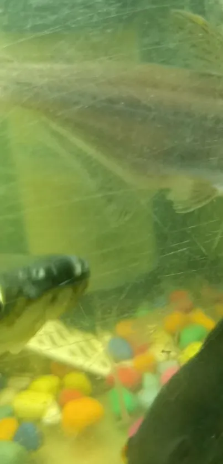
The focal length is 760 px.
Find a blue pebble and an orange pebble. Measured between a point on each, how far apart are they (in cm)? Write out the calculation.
Blue pebble: at (29, 436), depth ≈ 41.6 cm
Orange pebble: at (81, 414), depth ≈ 42.4 cm
Offset across the image ≈ 3.0 cm
Depth offset = 42.4 - 41.6 = 0.8 cm
Distance = √(offset across the image² + depth offset²) = √(3.0² + 0.8²) = 3.1 cm
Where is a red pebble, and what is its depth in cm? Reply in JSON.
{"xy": [126, 378], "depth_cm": 45.2}
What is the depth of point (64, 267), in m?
0.37
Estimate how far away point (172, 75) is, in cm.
47.2
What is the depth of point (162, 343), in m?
0.48
